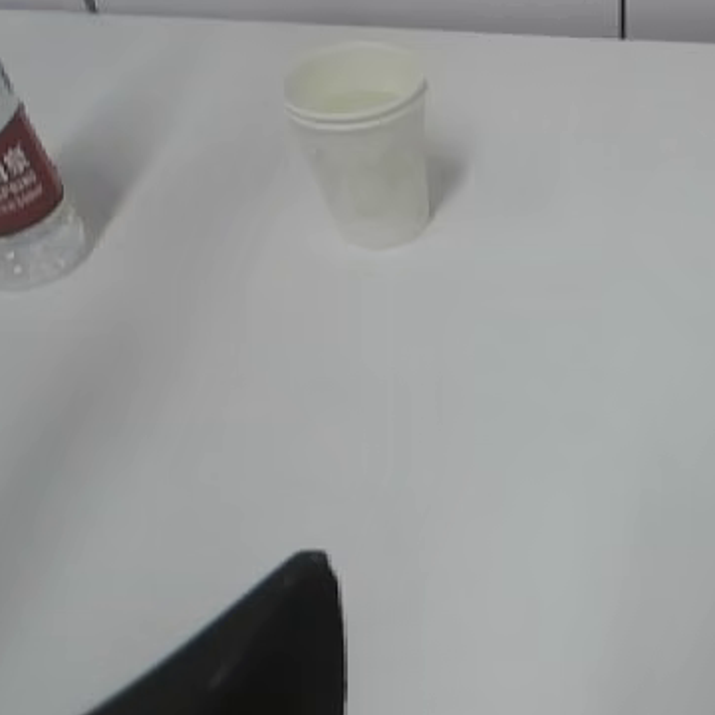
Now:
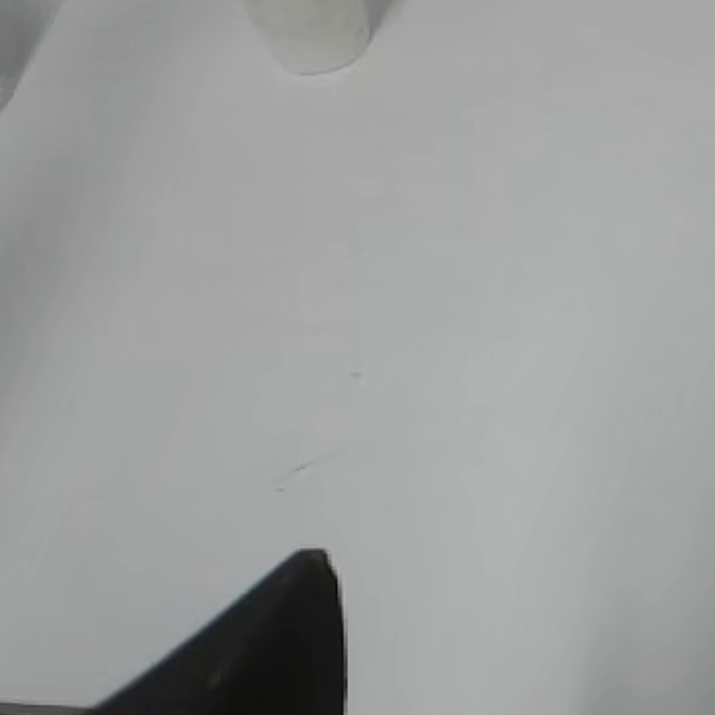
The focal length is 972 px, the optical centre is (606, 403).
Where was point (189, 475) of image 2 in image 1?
hidden
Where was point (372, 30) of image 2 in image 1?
[431, 211]
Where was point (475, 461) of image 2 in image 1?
[499, 628]
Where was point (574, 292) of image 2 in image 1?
[604, 466]
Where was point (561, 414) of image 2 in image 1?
[585, 585]
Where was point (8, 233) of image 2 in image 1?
[76, 378]
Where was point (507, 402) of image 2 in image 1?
[534, 570]
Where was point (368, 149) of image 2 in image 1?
[419, 319]
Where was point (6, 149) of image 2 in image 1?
[83, 299]
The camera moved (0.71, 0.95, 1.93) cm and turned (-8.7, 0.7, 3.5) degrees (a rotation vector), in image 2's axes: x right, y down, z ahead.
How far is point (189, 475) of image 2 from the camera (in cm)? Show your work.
In image 1: hidden, so can't triangulate
Depth ≈ 38.0 cm
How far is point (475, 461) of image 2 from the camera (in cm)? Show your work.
In image 1: (499, 628)
Lens distortion: small
Without the rotation = (499, 628) rotated by (8.7, -0.7, -3.5) degrees = (499, 483)
Disparity in x = 499 − 475 = 24 px
Pixels from centre = 499 − 606 = -107 px
Depth = (focal length × move right − pixels from centre × move ahead) / disparity = (972 × 0.71 − (-107) × 1.93) / 24 = (690.12 − (-206.51)) / 24 = 896.63 / 24 = 37.4 cm
